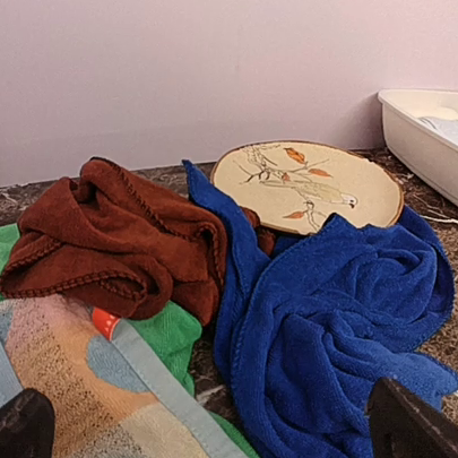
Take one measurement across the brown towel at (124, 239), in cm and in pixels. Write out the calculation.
True span ~ 13.8 cm
Edges: (19, 222), (224, 257)
Span in pixels = sqrt((224 - 19)**2 + (257 - 222)**2) = 208 px
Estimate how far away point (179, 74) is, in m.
0.452
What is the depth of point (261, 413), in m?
0.170
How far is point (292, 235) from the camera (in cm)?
31.0
